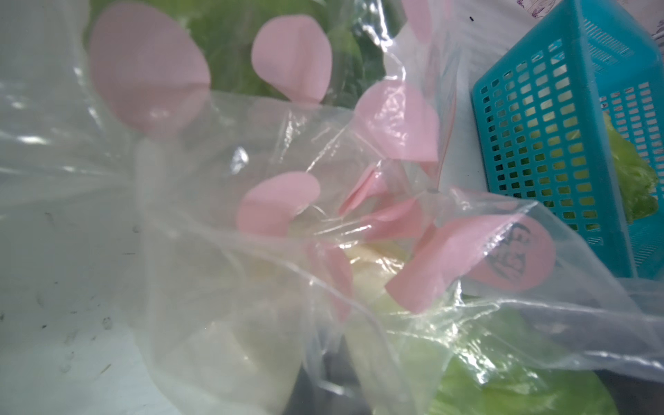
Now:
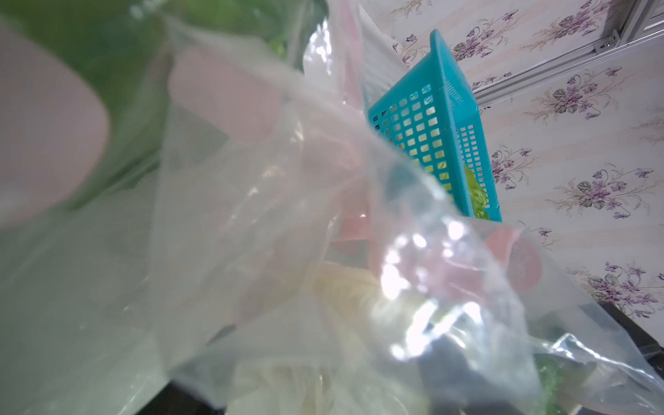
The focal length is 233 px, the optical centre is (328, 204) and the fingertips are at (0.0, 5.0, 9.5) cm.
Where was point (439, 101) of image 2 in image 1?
[573, 56]
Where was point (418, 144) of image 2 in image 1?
[540, 114]
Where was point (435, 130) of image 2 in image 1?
[565, 93]
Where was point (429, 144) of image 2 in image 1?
[556, 115]
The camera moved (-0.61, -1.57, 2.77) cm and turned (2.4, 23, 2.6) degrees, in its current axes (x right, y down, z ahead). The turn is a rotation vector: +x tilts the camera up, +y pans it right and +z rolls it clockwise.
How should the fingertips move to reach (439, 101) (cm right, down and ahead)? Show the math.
Match in image 1: (573, 56)
Lens distortion: small
Corrected for the turn = (573, 56) rotated by (-2.4, -23, -2.6) degrees = (422, 97)
Shift in x = 422 - 439 = -17 px
Pixels from centre = 422 - 328 = 94 px
Depth = (focal length × move right - pixels from centre × move ahead) / shift = (233 × (-0.61) - 94 × 2.77) / (-17) = (-142.13 - 260.38) / (-17) = -402.51 / (-17) = 23.7 cm
Right of the camera ≈ 11.3 cm
Down from the camera ≈ -9.8 cm
Offset = (right, down, depth) - fingertips = (11.3, -9.8, 23.7) - (0.0, 5.0, 9.5) = (11.3, -14.8, 14.2) cm
Between the fingers? no
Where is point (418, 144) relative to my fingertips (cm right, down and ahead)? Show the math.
Match in image 1: (540, 114)
Lens distortion: small
Corrected for the turn = (540, 114) rotated by (-2.4, -23, -2.6) degrees = (405, 137)
Shift in x = 405 - 418 = -13 px
Pixels from centre = 405 - 328 = 77 px
Depth = (focal length × move right - pixels from centre × move ahead) / shift = (233 × (-0.61) - 77 × 2.77) / (-13) = (-142.13 - 213.29) / (-13) = -355.42 / (-13) = 27.3 cm
Right of the camera ≈ 10.6 cm
Down from the camera ≈ -6.5 cm
Offset = (right, down, depth) - fingertips = (10.6, -6.5, 27.3) - (0.0, 5.0, 9.5) = (10.6, -11.5, 17.8) cm
Between the fingers? no
